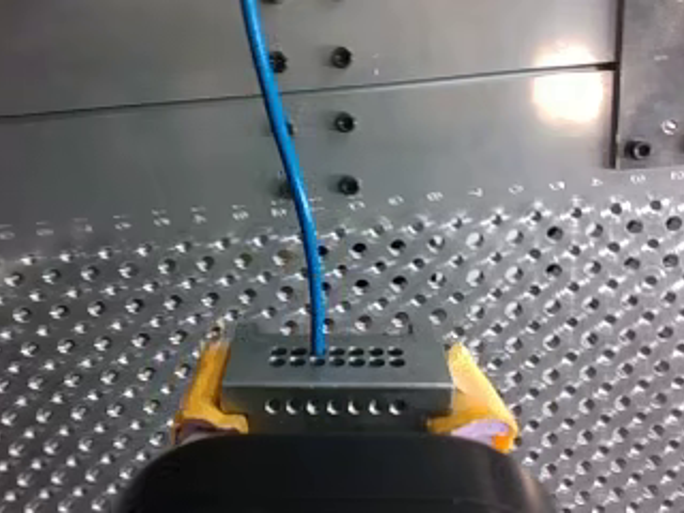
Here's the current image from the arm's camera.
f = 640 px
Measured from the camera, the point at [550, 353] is 35.2 centimetres away.
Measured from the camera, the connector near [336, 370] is 11.8 centimetres away.
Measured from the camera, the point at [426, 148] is 32.1 centimetres away.
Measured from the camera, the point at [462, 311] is 34.4 centimetres away.
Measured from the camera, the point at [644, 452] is 36.9 centimetres away.
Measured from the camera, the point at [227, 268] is 33.5 centimetres away.
